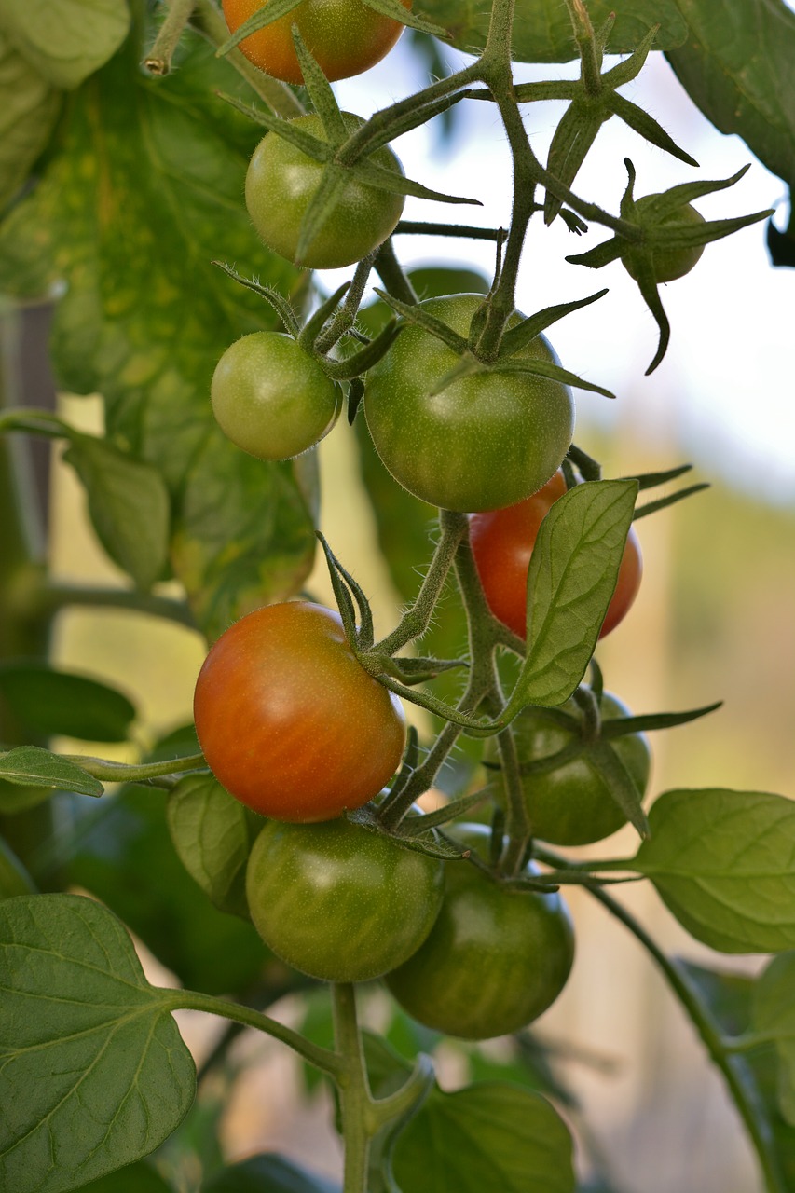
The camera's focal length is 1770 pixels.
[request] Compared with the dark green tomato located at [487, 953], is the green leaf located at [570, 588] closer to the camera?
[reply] Yes
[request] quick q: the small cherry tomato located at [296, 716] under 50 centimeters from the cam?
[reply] Yes
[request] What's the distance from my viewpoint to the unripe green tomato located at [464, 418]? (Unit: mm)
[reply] 266 millimeters
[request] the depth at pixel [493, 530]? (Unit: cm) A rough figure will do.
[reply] 32 centimeters
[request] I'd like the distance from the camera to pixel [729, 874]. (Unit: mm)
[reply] 331 millimeters
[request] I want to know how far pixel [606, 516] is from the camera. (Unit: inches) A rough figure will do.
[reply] 11 inches
